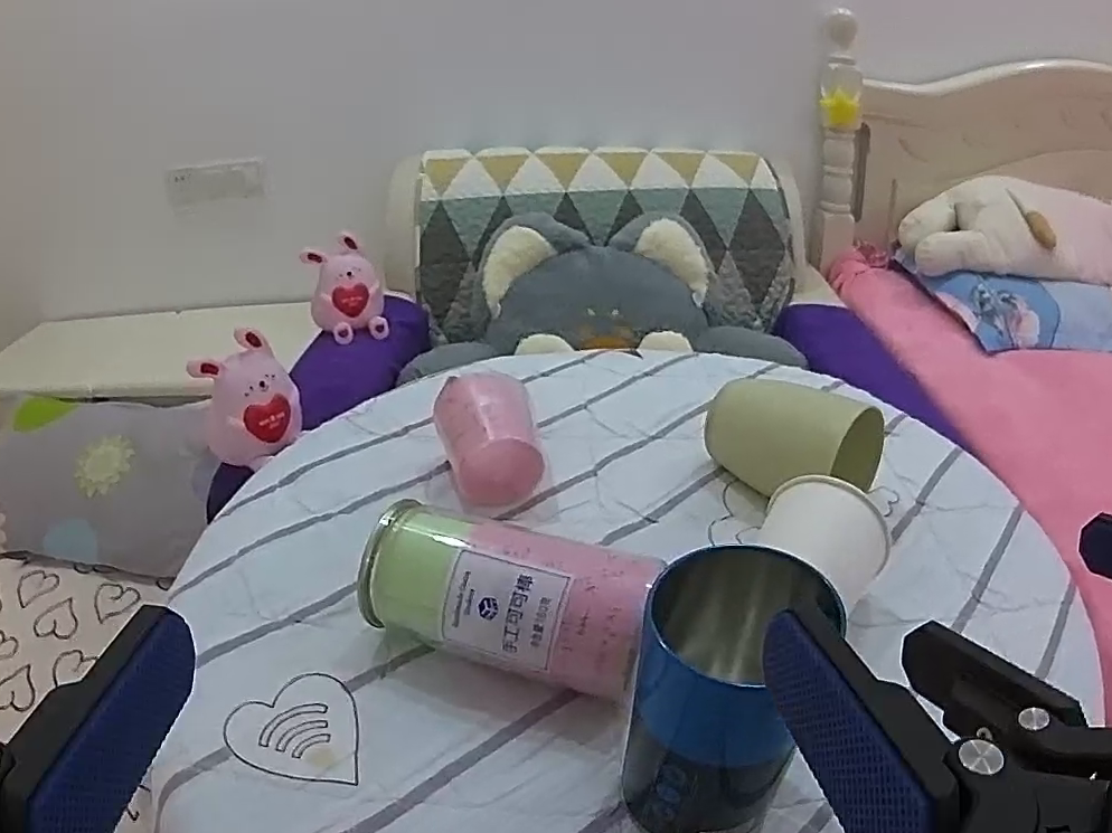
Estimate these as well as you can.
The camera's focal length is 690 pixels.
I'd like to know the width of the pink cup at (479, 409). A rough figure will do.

Roughly 6 centimeters.

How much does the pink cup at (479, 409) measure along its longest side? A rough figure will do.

Roughly 9 centimeters.

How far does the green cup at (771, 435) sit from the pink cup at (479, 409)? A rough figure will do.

Roughly 18 centimeters.

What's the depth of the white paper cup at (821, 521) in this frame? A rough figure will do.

Roughly 29 centimeters.

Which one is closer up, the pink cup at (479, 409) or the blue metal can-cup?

The blue metal can-cup.

